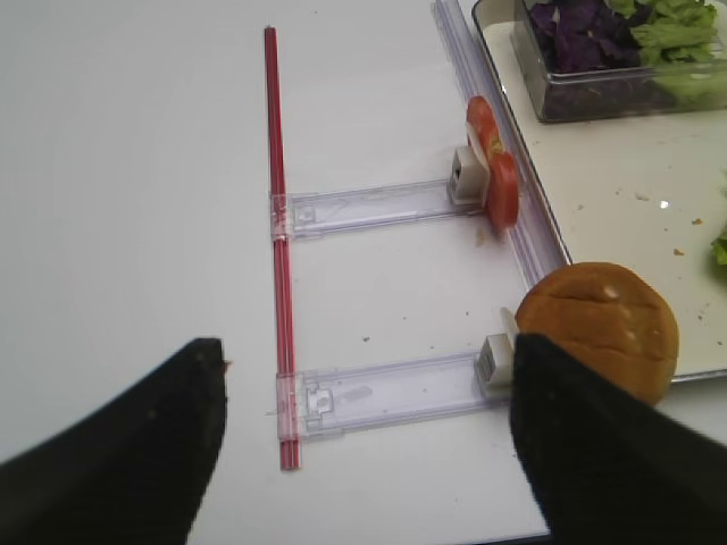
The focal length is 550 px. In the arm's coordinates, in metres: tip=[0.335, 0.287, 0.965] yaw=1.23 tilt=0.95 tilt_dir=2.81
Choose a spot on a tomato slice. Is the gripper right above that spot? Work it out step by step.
Tomato slice: pixel (503, 199)
Where the gripper would land: (369, 515)
Error right in the picture ≈ 0.087 m
Error up in the picture ≈ 0.172 m
Picture right, in the arm's axes = (cos(yaw), sin(yaw)) = (cos(1.23), sin(1.23)) = (0.334, 0.942)
Picture up, in the arm's axes = (-sin(yaw), cos(yaw)) = (-0.942, 0.334)
Move = error right × picture right + error up × picture up = 0.087 × (0.334, 0.942) + 0.172 × (-0.942, 0.334) = (-0.133, 0.139) m
New position = tip + move = (0.335, 0.287) + (-0.133, 0.139) = (0.202, 0.426) m
Distance to move = √((-0.133)² + 0.139²) = 0.192 m
Lined up (within 0.02 m)? 0.192 ≥ 0.02, so no
